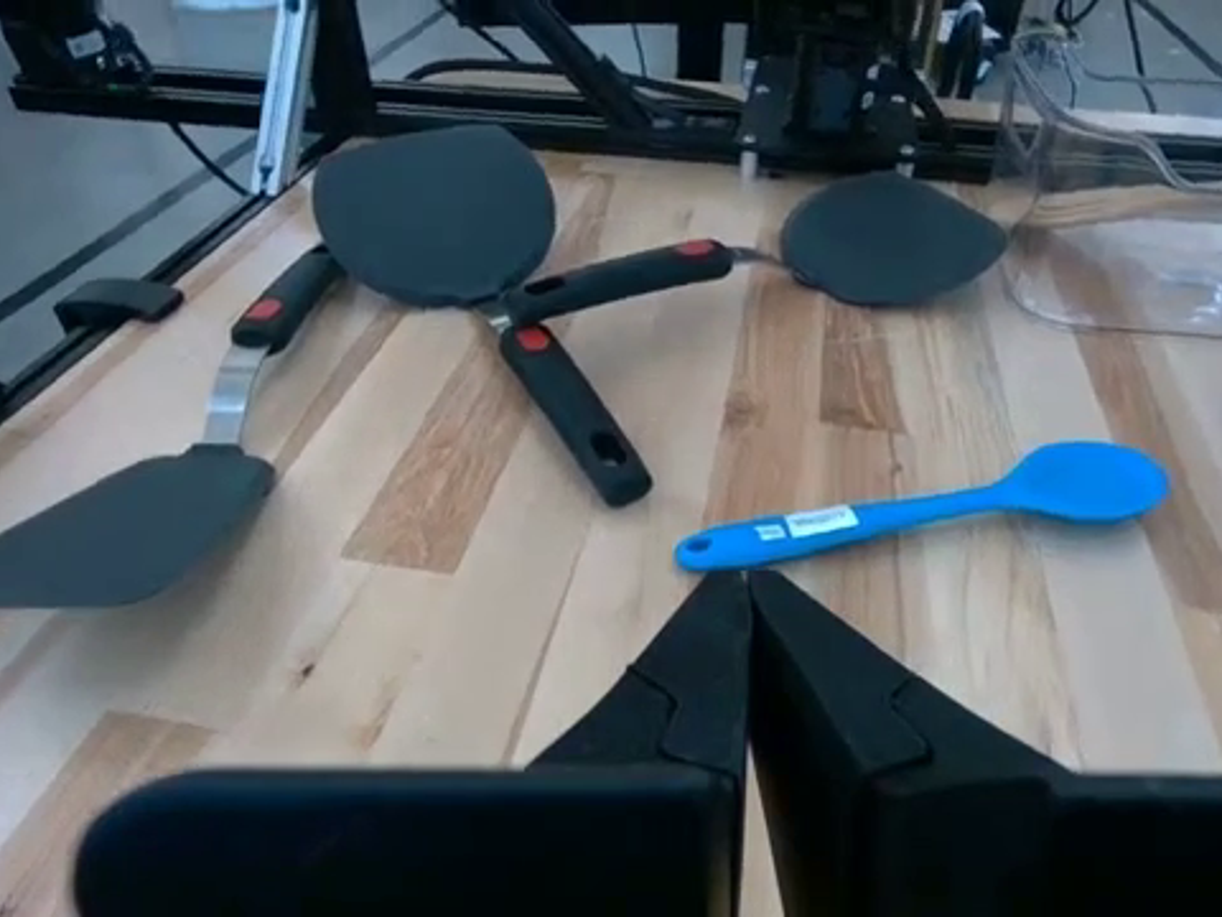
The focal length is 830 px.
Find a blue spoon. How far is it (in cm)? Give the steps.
Location: (1083, 482)
Opposite edges: (703, 530), (1165, 473)
Apparent span = √((1165 − 703)² + (530 − 473)²) = 466 px
Physical span ≈ 19.1 cm
Distance = focal length × physical span ÷ apparent span = 830 × 19.1 ÷ 466 = 34.0 cm
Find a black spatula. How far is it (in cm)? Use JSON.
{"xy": [92, 556], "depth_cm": 26.9}
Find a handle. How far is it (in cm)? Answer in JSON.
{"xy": [561, 393], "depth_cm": 35.8}
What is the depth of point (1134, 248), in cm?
49.0
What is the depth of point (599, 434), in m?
0.344
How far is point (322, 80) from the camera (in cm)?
59.9
